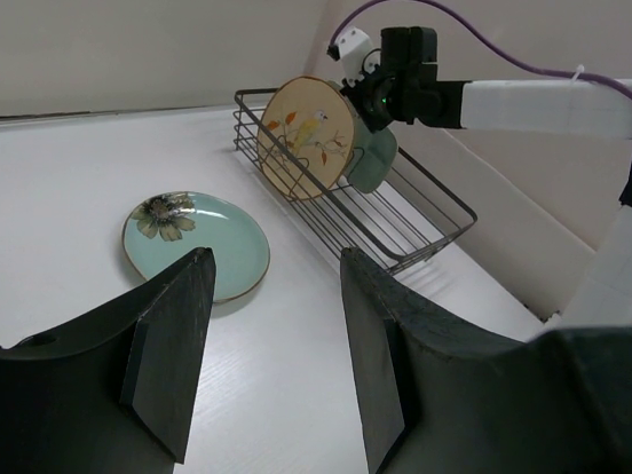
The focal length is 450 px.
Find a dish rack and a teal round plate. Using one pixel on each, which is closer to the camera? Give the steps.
Dish rack: pixel (402, 222), depth ≈ 85.2 cm
Teal round plate: pixel (176, 222), depth ≈ 62.8 cm
Compare the depths: 62.8 < 85.2
Answer: teal round plate
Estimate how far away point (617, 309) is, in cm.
45.4
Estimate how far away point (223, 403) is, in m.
0.467
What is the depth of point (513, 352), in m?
0.040
